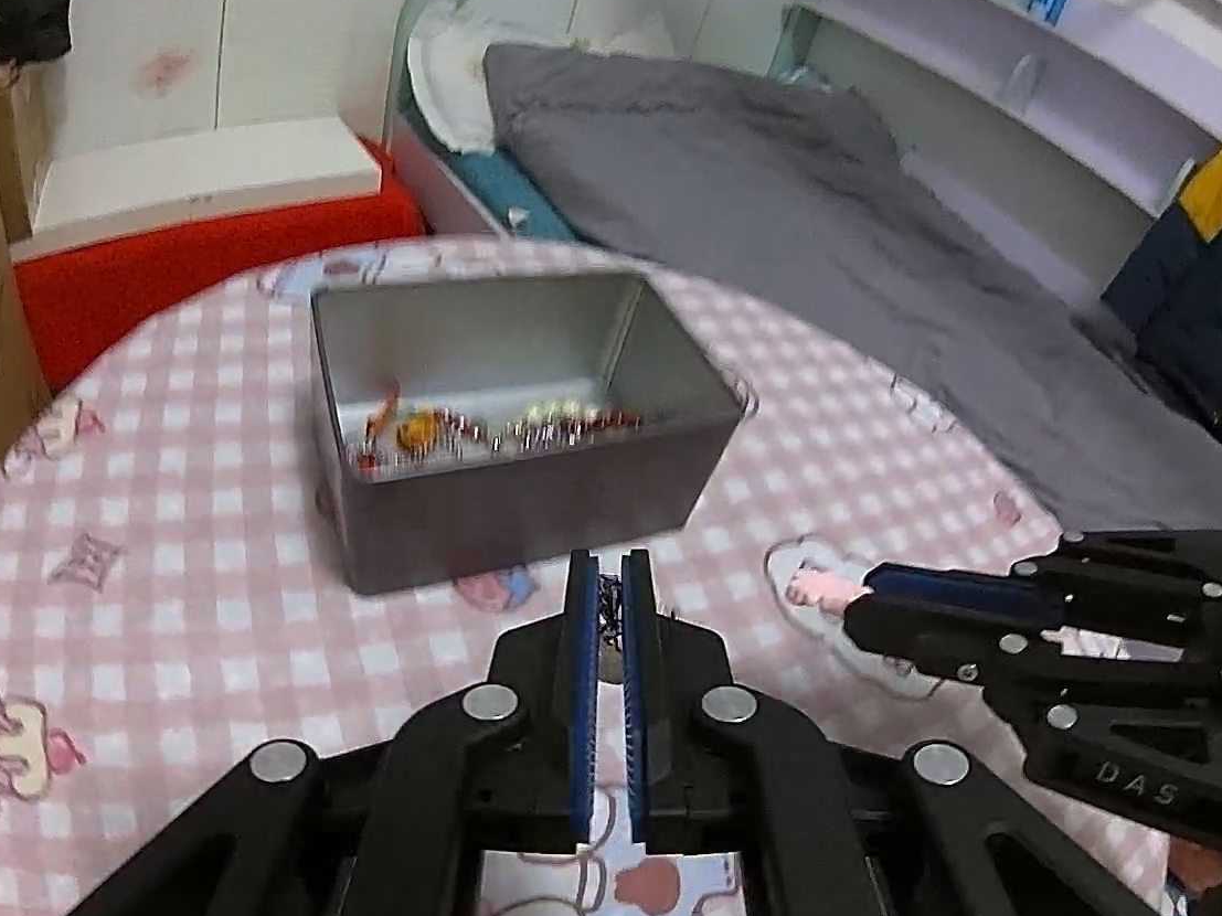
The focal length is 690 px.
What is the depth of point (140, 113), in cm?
99.4
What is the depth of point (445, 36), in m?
1.22
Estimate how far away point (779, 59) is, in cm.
182.1
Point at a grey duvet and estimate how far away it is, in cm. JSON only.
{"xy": [755, 185], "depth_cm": 113.6}
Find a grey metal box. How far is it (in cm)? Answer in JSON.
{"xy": [485, 350], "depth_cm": 29.1}
